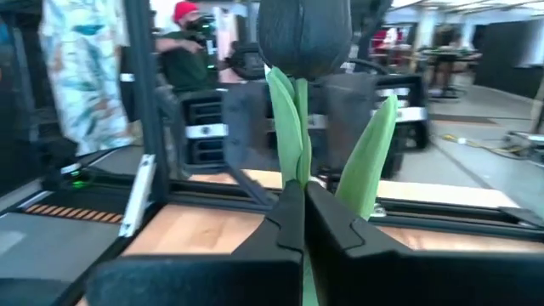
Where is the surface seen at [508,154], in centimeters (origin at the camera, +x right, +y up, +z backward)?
(282.5, -3.6, -324.6)

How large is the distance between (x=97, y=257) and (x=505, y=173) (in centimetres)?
351.3

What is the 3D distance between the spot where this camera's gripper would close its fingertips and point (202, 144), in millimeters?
120

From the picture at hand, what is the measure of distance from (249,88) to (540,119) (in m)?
4.64

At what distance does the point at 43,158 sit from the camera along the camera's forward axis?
60.3cm

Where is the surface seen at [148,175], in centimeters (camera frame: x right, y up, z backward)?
(-23.8, -4.8, -54.2)

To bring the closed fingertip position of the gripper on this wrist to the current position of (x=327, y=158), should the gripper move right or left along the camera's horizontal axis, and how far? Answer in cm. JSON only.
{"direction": "right", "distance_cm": 3.1}

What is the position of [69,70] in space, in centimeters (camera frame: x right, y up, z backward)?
(-172.1, 68.9, -235.7)

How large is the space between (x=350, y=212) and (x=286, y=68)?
0.206 feet

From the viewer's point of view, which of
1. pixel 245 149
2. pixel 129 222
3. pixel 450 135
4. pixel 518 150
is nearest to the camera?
pixel 245 149

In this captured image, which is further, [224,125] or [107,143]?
[107,143]

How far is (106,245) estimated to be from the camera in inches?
18.22

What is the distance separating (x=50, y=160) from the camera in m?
0.61

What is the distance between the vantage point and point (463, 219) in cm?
53.0

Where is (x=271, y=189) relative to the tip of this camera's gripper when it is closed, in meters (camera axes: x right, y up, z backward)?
(-0.007, -0.066, -0.496)

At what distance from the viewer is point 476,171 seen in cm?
280.3

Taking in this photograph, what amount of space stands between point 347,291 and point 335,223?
1.7cm

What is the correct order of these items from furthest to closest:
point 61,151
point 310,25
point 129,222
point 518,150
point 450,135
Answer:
point 450,135, point 518,150, point 61,151, point 129,222, point 310,25

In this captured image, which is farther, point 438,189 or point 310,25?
point 438,189

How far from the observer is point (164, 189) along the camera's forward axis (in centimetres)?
58.0

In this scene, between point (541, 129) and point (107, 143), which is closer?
point (107, 143)

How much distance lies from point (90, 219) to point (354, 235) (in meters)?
0.60

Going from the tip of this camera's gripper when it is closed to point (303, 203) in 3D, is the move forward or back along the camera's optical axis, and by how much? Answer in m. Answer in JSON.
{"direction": "back", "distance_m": 0.021}

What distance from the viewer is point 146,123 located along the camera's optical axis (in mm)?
525

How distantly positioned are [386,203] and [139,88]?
0.53m

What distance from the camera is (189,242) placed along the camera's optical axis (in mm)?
479

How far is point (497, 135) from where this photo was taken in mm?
3836
